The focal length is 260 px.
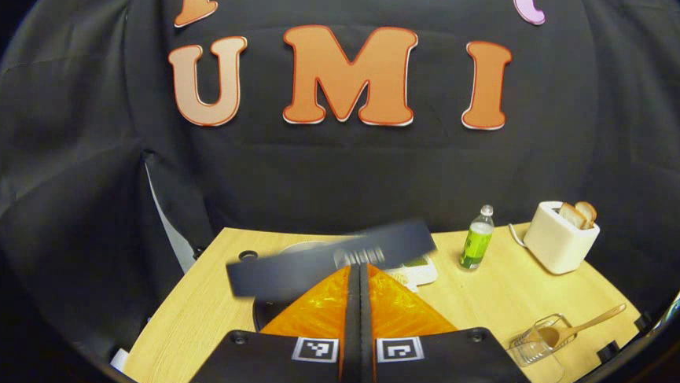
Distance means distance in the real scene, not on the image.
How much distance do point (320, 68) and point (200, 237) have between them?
3.268 ft

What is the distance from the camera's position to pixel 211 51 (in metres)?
0.608

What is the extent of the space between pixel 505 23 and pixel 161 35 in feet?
4.040

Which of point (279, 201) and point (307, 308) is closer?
point (307, 308)

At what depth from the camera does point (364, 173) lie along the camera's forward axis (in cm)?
76.6

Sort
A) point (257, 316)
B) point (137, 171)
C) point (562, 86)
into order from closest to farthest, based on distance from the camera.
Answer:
point (257, 316) → point (562, 86) → point (137, 171)

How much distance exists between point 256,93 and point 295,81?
0.429ft

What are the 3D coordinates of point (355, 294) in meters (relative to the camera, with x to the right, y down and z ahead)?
(0.007, 0.060, 0.118)

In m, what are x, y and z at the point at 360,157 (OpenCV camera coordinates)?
(0.061, -0.114, 0.742)

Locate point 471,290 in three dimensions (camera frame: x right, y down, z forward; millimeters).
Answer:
(316, 292, 521)

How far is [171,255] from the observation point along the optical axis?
1006 millimetres

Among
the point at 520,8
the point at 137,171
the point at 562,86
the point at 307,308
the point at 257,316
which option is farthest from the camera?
the point at 137,171

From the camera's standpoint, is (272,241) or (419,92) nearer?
(419,92)

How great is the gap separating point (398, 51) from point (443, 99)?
0.678 ft

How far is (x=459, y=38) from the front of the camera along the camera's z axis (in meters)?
0.545

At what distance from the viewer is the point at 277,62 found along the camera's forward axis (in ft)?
2.027

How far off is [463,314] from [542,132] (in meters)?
0.724

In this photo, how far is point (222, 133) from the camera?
75.7 centimetres

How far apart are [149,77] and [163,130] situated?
0.829 ft

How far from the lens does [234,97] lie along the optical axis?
2.249 ft

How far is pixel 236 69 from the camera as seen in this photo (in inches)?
25.02

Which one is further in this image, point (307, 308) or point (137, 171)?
point (137, 171)

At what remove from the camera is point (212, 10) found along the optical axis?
0.535m
